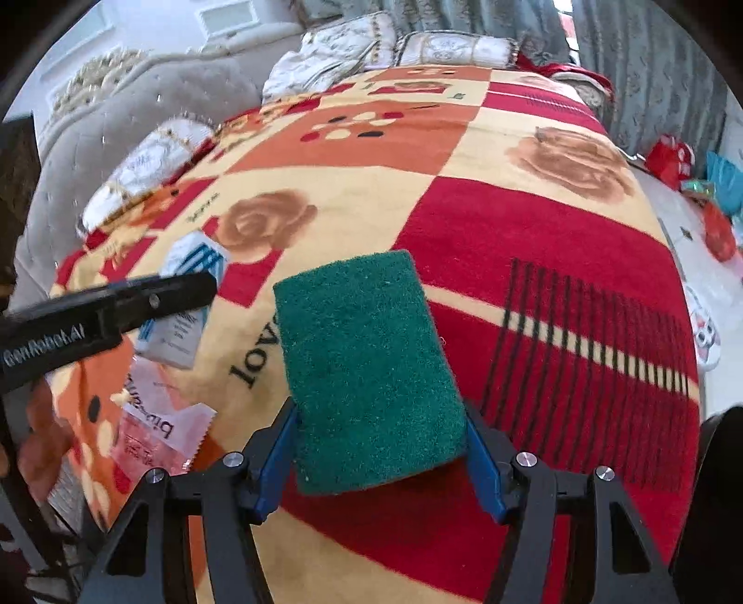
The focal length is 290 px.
If the image were rotated 180 degrees in its own plane, which side of the green sponge would the pink wrapper be on, right or left? Answer: Right
Suppose a robot labels objects in order along a horizontal pass, and the pink wrapper gets a later label than the green sponge. Did it start at the right or left? Answer: Right
